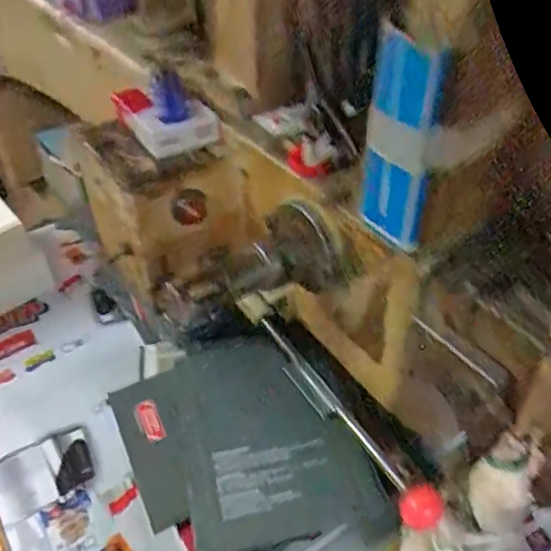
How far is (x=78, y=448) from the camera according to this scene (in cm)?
59.7

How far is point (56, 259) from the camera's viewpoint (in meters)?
0.804

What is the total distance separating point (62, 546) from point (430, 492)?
0.357m

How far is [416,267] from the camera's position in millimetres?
325

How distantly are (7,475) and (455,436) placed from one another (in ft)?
1.461

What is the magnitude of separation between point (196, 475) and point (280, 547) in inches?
3.86

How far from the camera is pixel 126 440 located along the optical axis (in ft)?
1.846

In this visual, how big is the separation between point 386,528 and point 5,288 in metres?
0.536

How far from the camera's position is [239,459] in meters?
0.513

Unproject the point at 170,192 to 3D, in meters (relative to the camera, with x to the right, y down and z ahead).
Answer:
(-0.084, -0.067, 0.449)

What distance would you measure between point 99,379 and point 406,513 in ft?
1.397

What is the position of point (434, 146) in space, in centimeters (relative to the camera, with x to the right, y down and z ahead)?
(8.0, -6.5, 28.1)

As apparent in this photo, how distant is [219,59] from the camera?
47.9 cm

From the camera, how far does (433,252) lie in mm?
316

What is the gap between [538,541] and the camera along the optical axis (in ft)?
1.693

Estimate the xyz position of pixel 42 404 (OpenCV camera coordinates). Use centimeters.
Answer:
(-26.7, 14.8, 64.2)

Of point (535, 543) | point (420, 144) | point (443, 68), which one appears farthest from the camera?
point (535, 543)

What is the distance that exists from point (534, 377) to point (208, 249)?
28.9 centimetres

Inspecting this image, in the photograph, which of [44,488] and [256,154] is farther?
[44,488]

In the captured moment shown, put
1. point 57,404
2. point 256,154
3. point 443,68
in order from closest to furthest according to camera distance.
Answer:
1. point 443,68
2. point 256,154
3. point 57,404

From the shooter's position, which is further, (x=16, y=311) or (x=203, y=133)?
(x=16, y=311)

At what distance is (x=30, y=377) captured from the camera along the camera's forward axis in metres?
0.670

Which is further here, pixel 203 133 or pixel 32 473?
pixel 32 473
